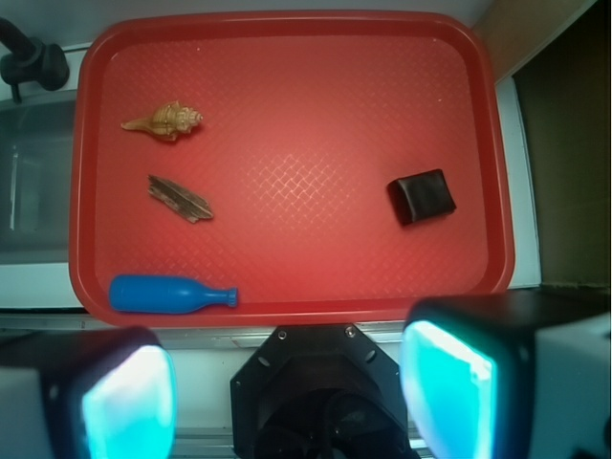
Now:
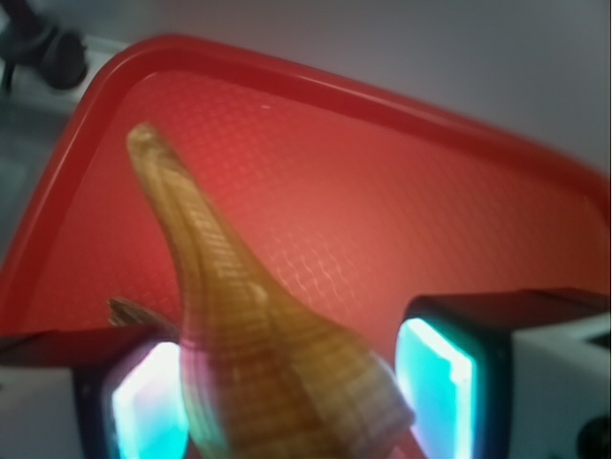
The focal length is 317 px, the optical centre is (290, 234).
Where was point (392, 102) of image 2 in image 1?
[275, 18]
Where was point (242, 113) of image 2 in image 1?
[184, 58]
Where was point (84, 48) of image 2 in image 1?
[64, 51]
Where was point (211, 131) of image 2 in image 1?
[169, 76]
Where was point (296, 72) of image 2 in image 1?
[209, 20]
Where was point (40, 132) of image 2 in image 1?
[55, 120]
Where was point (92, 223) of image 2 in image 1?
[117, 156]
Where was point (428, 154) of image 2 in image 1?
[310, 44]
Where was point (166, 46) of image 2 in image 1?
[120, 32]
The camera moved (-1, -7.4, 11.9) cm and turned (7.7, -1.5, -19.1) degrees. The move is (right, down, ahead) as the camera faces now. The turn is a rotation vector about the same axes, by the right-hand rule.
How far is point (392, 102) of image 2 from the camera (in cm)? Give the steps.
Match in image 1: (275, 18)
Lens distortion: too large to triangulate
Depth by eye: about 19.6 cm
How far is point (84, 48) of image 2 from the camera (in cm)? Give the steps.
Match in image 1: (64, 51)
Lens distortion: too large to triangulate
Depth by eye: about 21.7 cm
